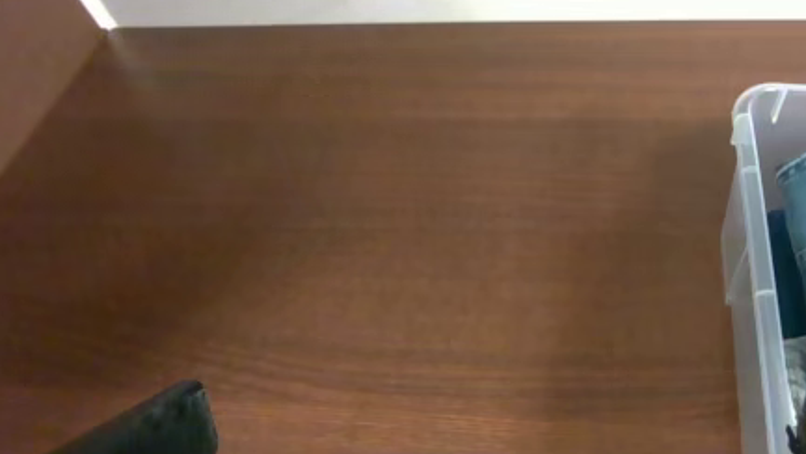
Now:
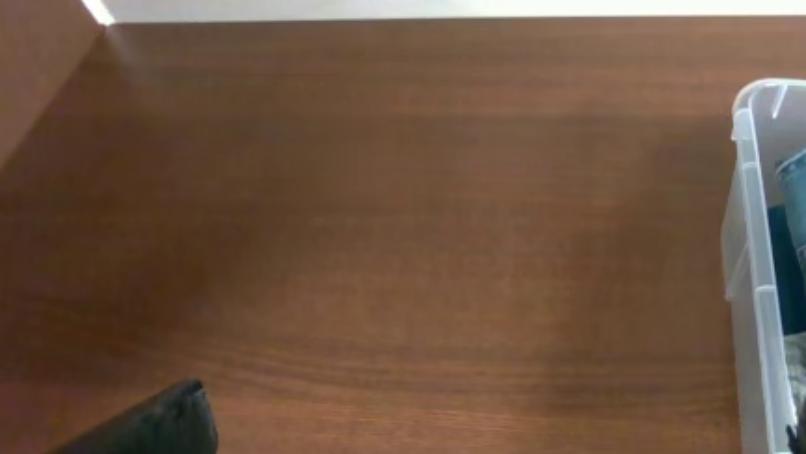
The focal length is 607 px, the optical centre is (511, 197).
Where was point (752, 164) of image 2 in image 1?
[752, 168]
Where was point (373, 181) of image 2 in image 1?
[373, 185]
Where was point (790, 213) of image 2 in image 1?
[789, 217]
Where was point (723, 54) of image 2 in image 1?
[722, 59]
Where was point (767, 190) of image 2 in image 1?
[767, 194]
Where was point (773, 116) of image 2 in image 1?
[772, 120]
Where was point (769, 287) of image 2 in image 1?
[769, 291]
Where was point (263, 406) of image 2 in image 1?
[263, 409]
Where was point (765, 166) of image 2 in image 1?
[765, 170]
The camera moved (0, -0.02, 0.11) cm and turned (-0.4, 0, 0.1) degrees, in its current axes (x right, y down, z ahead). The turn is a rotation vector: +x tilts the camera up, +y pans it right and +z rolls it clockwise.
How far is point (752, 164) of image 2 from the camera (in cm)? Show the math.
Same point in image 1: (752, 168)
Lens distortion: small
Corrected for the turn = (752, 168) rotated by (0.4, 0, -0.1) degrees = (752, 163)
Disparity in y = 163 - 164 = -1 px, too small to triangulate
Depth ~ 35.3 cm
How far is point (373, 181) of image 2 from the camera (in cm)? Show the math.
Same point in image 1: (373, 185)
Lens distortion: small
Corrected for the turn = (373, 185) rotated by (0.4, 0, -0.1) degrees = (373, 181)
Disparity in x = 373 - 373 = 0 px, too small to triangulate
Depth ~ 54.0 cm
